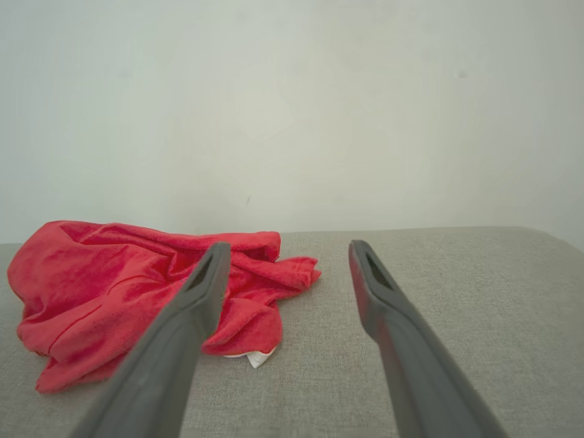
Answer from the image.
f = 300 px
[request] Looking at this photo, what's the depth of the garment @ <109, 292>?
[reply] Approximately 8.4 inches.
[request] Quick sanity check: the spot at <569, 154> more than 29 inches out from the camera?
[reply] no
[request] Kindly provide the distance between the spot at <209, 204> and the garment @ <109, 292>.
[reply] Just about 16.1 inches.
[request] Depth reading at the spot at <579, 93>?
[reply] The depth is 18.6 inches.
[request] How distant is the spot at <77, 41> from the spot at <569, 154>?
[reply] It comes to 34.4 inches.
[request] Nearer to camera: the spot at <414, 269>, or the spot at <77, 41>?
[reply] That would be the spot at <414, 269>.
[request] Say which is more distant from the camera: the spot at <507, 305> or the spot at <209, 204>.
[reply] The spot at <209, 204> sits farther back.
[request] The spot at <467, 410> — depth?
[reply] 2.0 inches.
